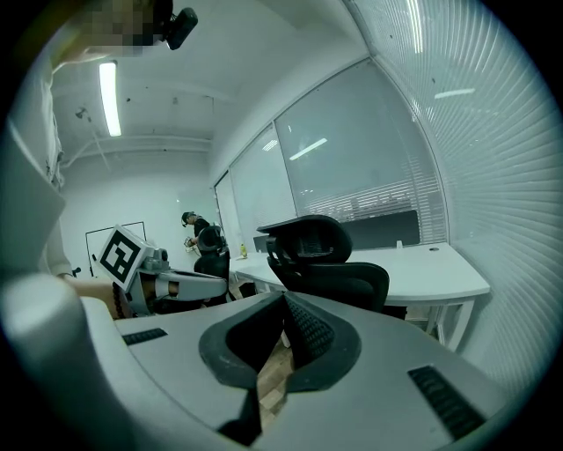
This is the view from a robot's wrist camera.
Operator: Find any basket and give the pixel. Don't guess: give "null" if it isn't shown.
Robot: null
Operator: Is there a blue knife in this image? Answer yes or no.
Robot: no
Operator: At which pixel can you see a chair, and how far away, in cm? Don't guess: give "null" if it isn't shown.
Robot: column 327, row 263, 33.5 cm
